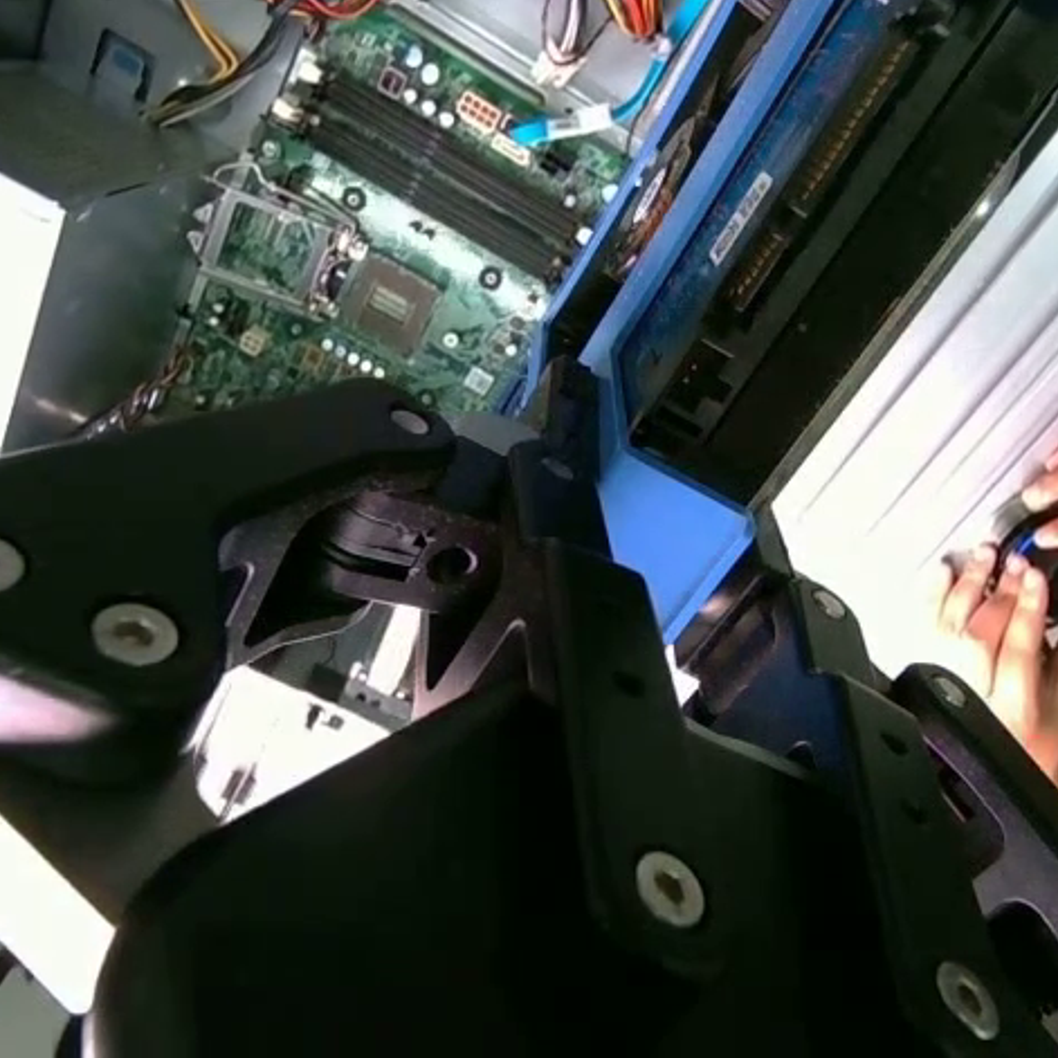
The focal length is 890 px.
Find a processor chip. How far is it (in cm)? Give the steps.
Pixel: (389, 304)
Edges: (351, 285), (427, 323)
Size in the image = √((427 - 351)² + (323 - 285)²) = 85 px
Actual size ≈ 4.2 cm
Depth = focal length · actual size / size in the image = 890 · 4.2 / 85 = 44.0 cm
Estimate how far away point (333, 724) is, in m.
0.378
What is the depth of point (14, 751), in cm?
6.4
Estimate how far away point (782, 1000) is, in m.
0.069
